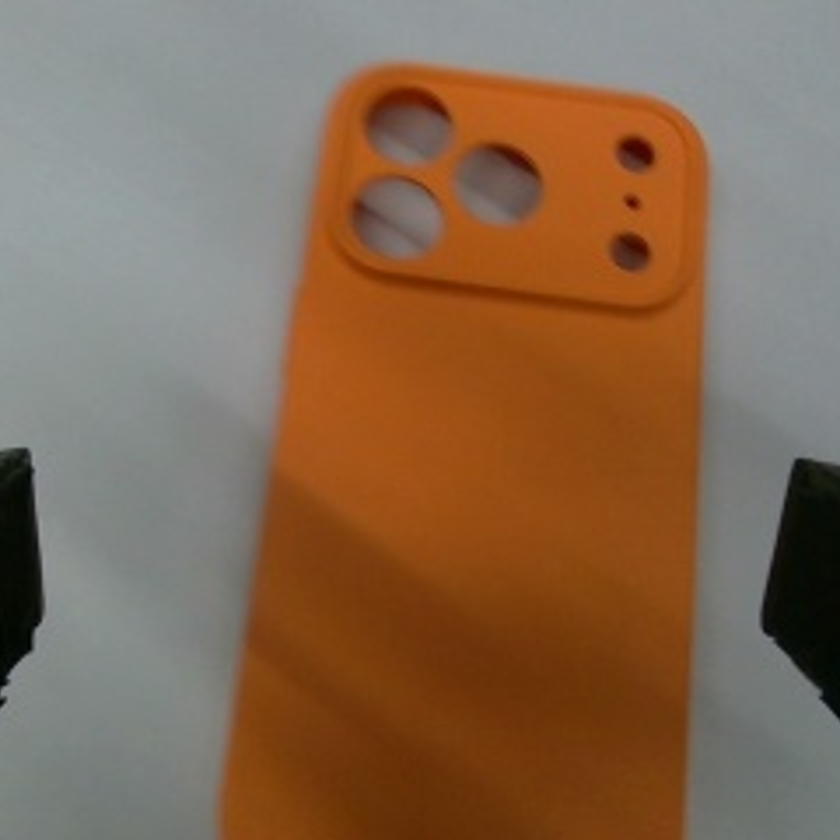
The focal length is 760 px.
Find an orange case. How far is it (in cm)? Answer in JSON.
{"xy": [467, 649], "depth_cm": 13.2}
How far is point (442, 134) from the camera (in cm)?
15.3
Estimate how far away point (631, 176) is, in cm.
14.7
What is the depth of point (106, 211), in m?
0.153
